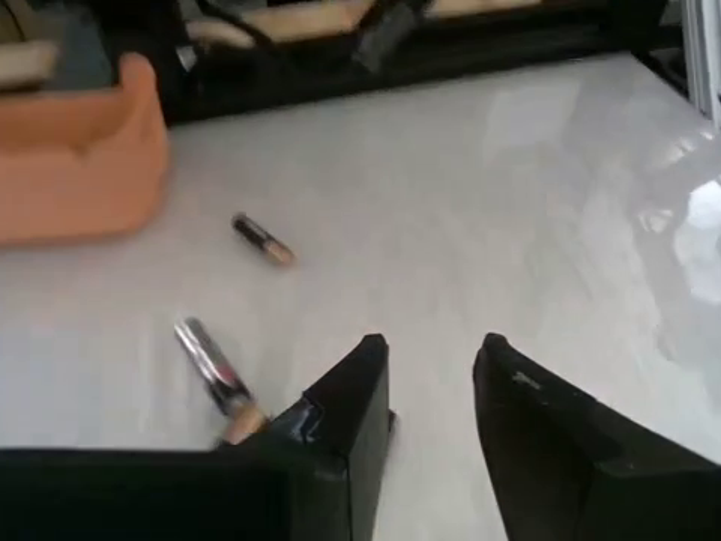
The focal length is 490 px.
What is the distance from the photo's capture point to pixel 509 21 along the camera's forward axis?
1.284 ft

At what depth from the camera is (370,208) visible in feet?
0.926

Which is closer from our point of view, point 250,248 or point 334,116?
point 250,248

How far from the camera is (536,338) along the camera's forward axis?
221 millimetres

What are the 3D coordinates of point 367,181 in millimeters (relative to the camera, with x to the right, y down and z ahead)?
(4, -54, 297)

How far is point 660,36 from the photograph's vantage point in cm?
37.6

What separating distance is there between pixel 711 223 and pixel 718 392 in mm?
109

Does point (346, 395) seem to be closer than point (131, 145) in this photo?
Yes

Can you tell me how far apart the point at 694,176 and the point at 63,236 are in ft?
1.211

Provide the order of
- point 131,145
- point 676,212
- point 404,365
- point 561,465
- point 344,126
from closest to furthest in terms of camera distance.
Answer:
point 561,465, point 404,365, point 131,145, point 676,212, point 344,126

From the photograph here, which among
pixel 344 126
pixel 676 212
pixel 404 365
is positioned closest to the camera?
pixel 404 365

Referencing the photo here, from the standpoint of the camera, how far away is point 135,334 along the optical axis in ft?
0.769

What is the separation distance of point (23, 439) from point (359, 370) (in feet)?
0.627

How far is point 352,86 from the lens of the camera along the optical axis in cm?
35.3

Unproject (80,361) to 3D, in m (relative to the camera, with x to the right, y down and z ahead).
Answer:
(-0.130, 0.042, 0.226)

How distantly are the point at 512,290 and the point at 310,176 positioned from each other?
0.142 metres

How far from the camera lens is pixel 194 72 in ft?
1.137

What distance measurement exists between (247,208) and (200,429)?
0.438 ft

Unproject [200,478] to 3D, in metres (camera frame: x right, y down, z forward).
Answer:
(-0.011, 0.015, 0.035)

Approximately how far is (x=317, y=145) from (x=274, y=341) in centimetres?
15.1

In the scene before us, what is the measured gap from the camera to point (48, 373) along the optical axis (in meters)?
0.223

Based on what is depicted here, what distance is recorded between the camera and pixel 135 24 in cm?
30.6

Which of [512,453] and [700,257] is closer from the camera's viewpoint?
[512,453]
